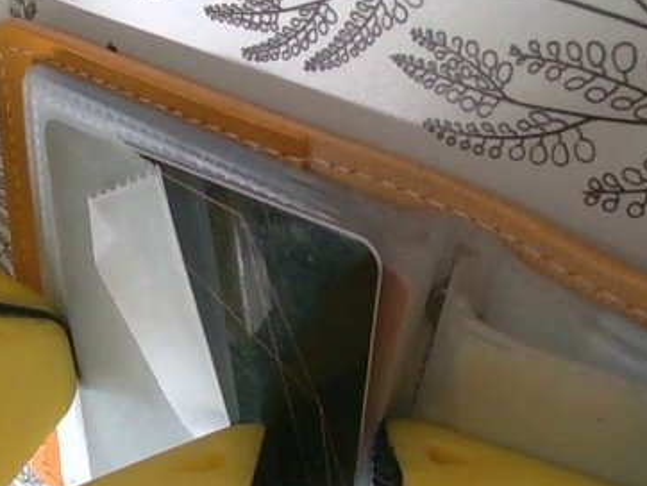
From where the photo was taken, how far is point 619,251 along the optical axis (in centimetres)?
7.2

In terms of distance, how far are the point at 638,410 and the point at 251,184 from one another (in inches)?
1.86

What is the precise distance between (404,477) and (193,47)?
58mm

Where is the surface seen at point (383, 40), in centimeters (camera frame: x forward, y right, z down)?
(7.5, 0.7, -2.2)

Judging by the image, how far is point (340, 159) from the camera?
0.268 ft

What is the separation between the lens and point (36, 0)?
0.10m

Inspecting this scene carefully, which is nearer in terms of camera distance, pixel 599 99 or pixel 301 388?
pixel 599 99

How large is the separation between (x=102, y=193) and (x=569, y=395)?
6.5 cm

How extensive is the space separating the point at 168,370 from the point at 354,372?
33 millimetres

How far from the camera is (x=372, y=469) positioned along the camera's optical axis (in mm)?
93

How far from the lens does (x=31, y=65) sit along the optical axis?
0.332 ft

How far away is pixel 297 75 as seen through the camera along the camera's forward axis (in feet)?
0.27

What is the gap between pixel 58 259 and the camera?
112mm

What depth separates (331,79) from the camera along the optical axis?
0.266 feet

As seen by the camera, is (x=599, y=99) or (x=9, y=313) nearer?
(x=599, y=99)

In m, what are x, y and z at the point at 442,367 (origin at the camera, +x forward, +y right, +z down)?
(0.081, 0.014, 0.014)

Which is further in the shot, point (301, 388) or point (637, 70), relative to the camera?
point (301, 388)

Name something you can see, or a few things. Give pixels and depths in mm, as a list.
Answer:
- dark credit card (294, 297): 83 mm
